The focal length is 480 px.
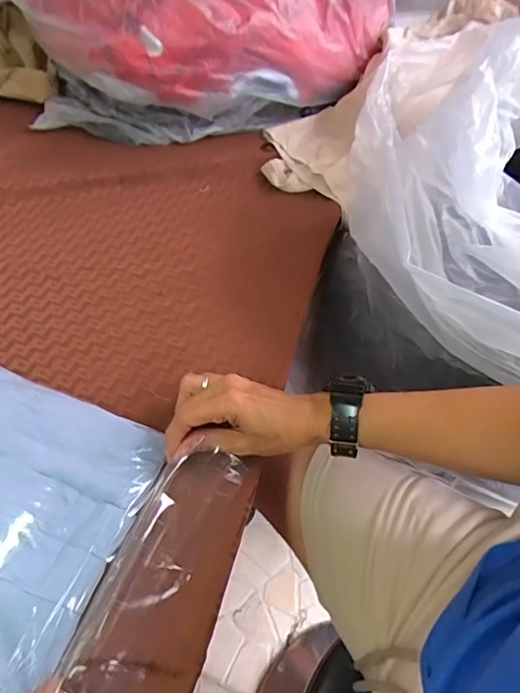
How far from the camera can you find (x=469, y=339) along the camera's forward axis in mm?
438

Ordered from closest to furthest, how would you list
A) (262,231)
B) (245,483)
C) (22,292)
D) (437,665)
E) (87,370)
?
(437,665) < (245,483) < (87,370) < (22,292) < (262,231)

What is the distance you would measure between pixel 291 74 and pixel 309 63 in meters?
0.031

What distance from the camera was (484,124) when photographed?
0.434 m

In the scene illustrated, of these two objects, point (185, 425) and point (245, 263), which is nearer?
point (185, 425)

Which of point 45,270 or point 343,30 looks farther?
point 343,30

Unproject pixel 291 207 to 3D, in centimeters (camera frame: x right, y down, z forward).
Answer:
(4.5, -19.7, 66.1)

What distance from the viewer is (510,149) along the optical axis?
44.8cm

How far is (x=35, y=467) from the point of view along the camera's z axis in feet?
1.348

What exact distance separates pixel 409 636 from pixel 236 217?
0.498m

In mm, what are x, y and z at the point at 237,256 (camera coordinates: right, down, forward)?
(-29, -117, 605)

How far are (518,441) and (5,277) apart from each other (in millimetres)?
561

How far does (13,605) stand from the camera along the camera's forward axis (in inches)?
14.28

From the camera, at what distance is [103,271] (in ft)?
1.915

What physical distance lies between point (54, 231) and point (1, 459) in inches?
12.79

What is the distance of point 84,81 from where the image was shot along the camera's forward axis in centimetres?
63.6

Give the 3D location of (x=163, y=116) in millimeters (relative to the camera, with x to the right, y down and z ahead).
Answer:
(-141, -336, 673)

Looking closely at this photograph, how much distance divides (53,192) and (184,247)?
0.212 metres

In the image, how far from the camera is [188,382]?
17.84 inches

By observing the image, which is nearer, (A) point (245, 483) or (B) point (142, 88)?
(A) point (245, 483)

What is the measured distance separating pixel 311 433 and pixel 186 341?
18.5cm

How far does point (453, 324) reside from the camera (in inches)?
17.36

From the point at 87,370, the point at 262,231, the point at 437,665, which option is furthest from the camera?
the point at 262,231
